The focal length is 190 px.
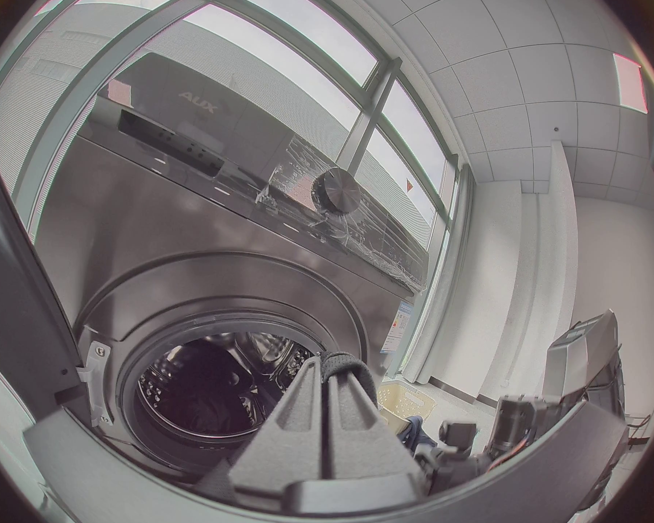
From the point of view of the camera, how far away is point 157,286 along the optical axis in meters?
0.141

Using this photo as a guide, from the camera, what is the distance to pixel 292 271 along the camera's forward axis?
221 millimetres

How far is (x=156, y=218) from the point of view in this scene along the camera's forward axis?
130 millimetres

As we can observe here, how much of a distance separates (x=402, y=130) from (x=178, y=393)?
2168mm

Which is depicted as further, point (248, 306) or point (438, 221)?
point (438, 221)

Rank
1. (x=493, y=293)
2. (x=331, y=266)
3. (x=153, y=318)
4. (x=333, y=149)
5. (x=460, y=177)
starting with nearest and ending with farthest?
1. (x=153, y=318)
2. (x=331, y=266)
3. (x=333, y=149)
4. (x=493, y=293)
5. (x=460, y=177)

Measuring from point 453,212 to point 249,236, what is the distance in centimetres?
261.8

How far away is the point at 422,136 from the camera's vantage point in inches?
65.86

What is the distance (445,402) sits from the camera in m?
1.497

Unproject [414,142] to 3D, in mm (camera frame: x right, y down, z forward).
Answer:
(878, -1181, 1586)

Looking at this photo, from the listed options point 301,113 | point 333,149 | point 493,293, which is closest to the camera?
point 301,113

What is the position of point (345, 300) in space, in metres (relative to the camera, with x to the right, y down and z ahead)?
(0.028, 0.057, 0.272)

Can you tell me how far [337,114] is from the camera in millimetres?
1100

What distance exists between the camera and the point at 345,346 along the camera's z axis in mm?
296

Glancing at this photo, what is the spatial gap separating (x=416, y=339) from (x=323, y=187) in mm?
2161

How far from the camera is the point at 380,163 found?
1350 millimetres

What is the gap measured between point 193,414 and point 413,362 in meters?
2.106

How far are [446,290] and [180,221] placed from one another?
7.444ft

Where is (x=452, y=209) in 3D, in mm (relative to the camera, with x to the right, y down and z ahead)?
(1612, -661, 2117)

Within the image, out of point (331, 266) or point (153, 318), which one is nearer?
point (153, 318)

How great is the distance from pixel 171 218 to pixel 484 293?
8.543ft

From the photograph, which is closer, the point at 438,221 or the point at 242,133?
the point at 242,133

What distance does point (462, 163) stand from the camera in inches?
84.00
